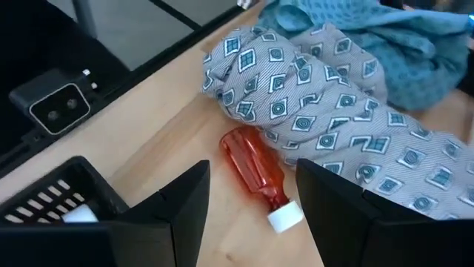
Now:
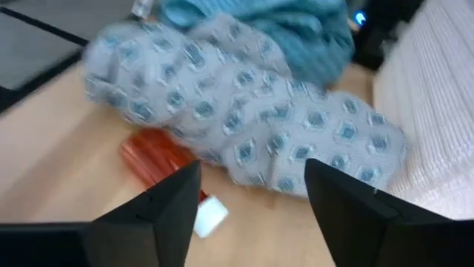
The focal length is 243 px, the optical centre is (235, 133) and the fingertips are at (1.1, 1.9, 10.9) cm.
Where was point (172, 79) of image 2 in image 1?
[279, 90]
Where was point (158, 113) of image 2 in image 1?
[260, 117]
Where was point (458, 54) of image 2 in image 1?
out of view
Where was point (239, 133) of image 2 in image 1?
[331, 152]
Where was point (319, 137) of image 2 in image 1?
[410, 176]
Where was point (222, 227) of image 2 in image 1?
[298, 227]
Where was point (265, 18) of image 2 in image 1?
[373, 33]
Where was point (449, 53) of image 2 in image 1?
out of view
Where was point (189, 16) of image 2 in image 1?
[297, 22]
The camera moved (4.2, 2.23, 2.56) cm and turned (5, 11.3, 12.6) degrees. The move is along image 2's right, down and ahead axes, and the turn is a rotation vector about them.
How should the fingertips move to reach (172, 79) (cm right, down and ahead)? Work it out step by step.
In image 1: (279, 90)
Lens distortion: small
Without the rotation = (279, 90) rotated by (-5, -11.3, -12.6) degrees = (223, 109)
Disparity in x = 223 - 172 = 51 px
Pixels from centre = 223 - 235 = -12 px
Depth = (focal length * move right - pixels from centre * move ahead) / disparity = (243 * 4.2 - (-12) * 2.56) / 51 = (1020.6 - (-30.72)) / 51 = 1051.32 / 51 = 20.6 cm
Right of the camera = (x - centre x) * depth / focal length = (172 - 235) * 20.6 / 243 = -5.3 cm
Down from the camera = (y - centre y) * depth / focal length = (79 - 133) * 20.6 / 243 = -4.6 cm
Offset = (right, down, depth) - fingertips = (-5.3, -4.6, 20.6) - (1.1, 1.9, 10.9) = (-6.4, -6.5, 9.7) cm
Between the fingers? no
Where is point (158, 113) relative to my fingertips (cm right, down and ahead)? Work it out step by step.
In image 1: (260, 117)
Lens distortion: small
Without the rotation = (260, 117) rotated by (-5, -11.3, -12.6) degrees = (211, 138)
Disparity in x = 211 - 158 = 53 px
Pixels from centre = 211 - 235 = -24 px
Depth = (focal length * move right - pixels from centre * move ahead) / disparity = (243 * 4.2 - (-24) * 2.56) / 53 = (1020.6 - (-61.44)) / 53 = 1082.04 / 53 = 20.4 cm
Right of the camera = (x - centre x) * depth / focal length = (158 - 235) * 20.4 / 243 = -6.5 cm
Down from the camera = (y - centre y) * depth / focal length = (113 - 133) * 20.4 / 243 = -1.7 cm
Offset = (right, down, depth) - fingertips = (-6.5, -1.7, 20.4) - (1.1, 1.9, 10.9) = (-7.6, -3.6, 9.5) cm
Between the fingers? no
